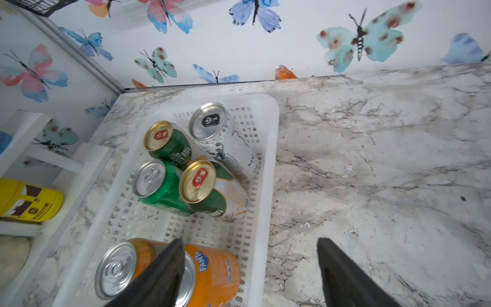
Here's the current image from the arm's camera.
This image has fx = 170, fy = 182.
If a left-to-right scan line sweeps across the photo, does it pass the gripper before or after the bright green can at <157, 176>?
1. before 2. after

2.

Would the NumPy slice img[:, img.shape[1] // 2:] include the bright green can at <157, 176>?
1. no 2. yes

1.

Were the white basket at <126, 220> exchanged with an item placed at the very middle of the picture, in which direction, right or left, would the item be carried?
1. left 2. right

1.

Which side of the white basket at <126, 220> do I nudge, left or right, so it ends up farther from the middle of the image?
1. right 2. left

1.

